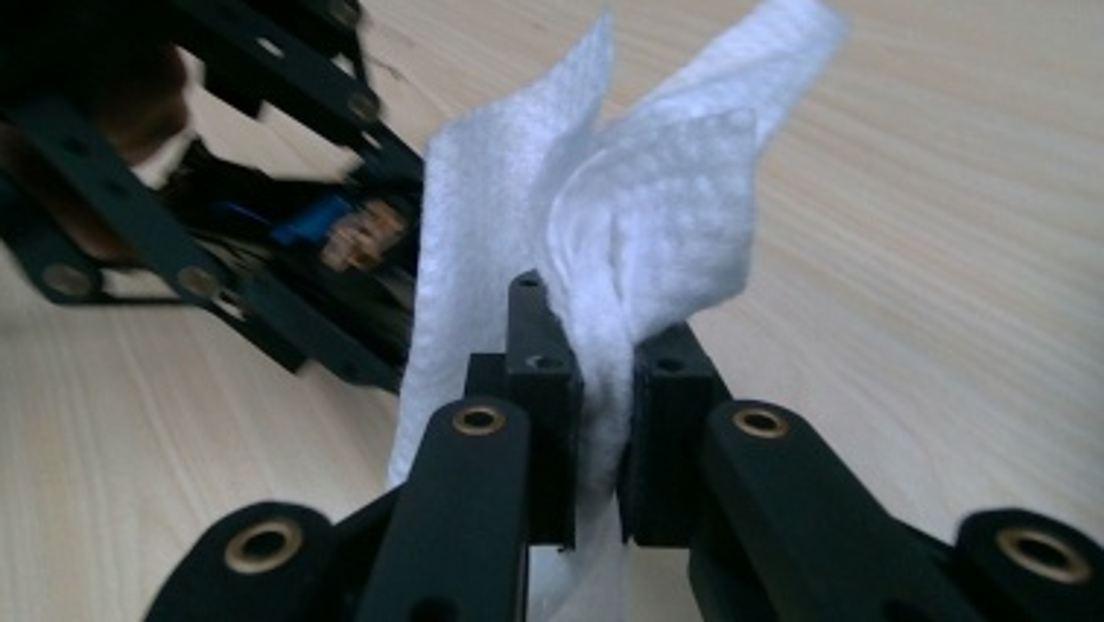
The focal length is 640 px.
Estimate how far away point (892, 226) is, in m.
0.220
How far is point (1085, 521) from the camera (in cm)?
15.0
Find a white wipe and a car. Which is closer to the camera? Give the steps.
White wipe: pixel (632, 214), depth ≈ 8.9 cm
Car: pixel (340, 232), depth ≈ 13.5 cm
Compare the depths: 8.9 < 13.5
Answer: white wipe
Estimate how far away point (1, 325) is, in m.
0.285
